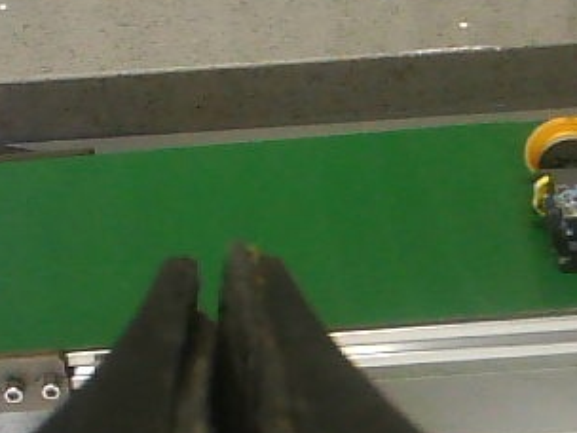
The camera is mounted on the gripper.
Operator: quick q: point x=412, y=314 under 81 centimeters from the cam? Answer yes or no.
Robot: yes
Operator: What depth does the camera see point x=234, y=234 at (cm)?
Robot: 43.5
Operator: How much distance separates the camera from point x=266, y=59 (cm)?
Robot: 53.1
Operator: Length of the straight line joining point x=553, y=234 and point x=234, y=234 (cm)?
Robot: 14.0
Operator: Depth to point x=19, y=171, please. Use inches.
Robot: 19.0
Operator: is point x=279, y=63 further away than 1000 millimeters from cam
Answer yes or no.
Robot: no
